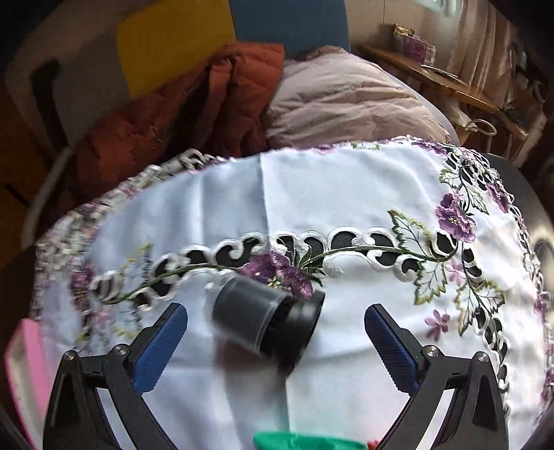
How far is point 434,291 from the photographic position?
0.14m

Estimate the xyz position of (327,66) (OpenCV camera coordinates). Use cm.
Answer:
(11.2, -38.0, 33.5)

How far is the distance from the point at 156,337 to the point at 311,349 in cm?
10.4

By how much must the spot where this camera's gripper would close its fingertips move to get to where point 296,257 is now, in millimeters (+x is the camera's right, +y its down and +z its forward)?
(15, -24, 40)

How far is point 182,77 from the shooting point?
0.38 metres

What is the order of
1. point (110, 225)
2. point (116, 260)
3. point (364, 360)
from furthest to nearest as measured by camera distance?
1. point (110, 225)
2. point (116, 260)
3. point (364, 360)

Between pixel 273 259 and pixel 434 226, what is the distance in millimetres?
166

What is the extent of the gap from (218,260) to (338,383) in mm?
134

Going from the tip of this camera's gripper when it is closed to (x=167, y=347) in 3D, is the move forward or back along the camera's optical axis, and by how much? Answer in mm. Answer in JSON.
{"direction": "back", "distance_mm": 46}

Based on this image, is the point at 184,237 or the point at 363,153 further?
the point at 363,153

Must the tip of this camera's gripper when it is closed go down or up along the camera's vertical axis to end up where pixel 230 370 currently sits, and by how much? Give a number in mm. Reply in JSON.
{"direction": "down", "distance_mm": 56}

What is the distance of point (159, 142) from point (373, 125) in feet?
1.30

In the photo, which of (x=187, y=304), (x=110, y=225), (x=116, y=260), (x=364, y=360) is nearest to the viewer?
(x=364, y=360)

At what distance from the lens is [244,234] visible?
18.1 centimetres

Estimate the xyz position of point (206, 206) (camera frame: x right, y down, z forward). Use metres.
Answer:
(-0.068, -0.035, 0.200)

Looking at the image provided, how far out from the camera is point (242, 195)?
7.91 inches

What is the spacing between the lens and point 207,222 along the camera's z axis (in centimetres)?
19.0

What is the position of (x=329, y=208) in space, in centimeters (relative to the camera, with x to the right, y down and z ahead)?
(4.9, -3.1, 18.9)

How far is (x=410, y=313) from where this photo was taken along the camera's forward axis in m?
0.14

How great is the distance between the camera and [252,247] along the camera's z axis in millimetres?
175

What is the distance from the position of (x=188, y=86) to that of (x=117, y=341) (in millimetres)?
482

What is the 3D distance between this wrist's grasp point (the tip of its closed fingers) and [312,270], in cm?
4.6

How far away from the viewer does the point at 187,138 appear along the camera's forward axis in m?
0.36

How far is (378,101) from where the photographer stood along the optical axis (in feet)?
0.93

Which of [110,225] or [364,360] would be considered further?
[110,225]

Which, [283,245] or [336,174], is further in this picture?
[336,174]

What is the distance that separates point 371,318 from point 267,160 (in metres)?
0.19
